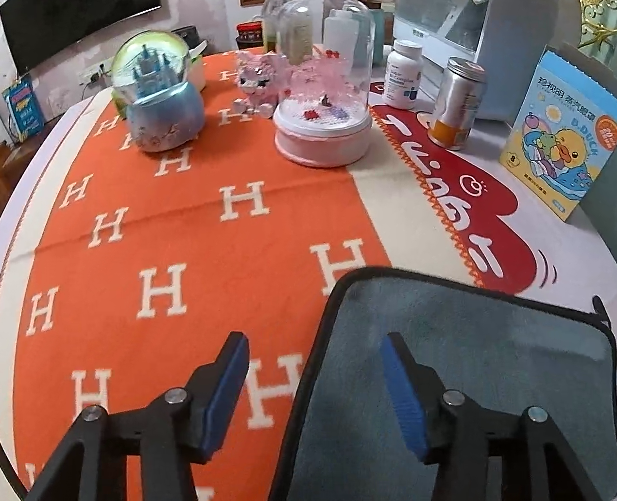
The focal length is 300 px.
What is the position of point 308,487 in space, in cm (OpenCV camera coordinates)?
(0.0, 12.7, 12.4)

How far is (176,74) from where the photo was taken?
0.28m

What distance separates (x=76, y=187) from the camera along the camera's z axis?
0.31 m

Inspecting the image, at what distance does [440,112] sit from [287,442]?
1.197 ft

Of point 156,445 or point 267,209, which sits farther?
point 267,209

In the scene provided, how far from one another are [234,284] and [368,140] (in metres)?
0.21

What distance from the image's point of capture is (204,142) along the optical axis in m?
0.34

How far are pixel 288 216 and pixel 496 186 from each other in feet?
0.81

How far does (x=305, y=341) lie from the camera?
199mm

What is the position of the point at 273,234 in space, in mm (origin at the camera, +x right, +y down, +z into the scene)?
(-29, -13, 253)

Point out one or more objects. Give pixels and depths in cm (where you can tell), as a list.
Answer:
- grey towel (469,372): 17.1 cm
- blue duck box (566,149)
- snow globe (162,95): 28.1 cm
- pill bottle (403,76): 34.9 cm
- white appliance (483,32)
- metal can (456,105): 28.8 cm

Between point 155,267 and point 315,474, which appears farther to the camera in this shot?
point 155,267

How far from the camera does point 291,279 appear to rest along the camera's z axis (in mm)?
227

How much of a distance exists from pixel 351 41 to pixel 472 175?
0.20 metres

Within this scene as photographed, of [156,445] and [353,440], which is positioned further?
[353,440]

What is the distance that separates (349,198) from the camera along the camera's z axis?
27.7cm

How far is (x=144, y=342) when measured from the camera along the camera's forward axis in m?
0.20

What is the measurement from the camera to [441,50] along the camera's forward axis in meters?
0.33
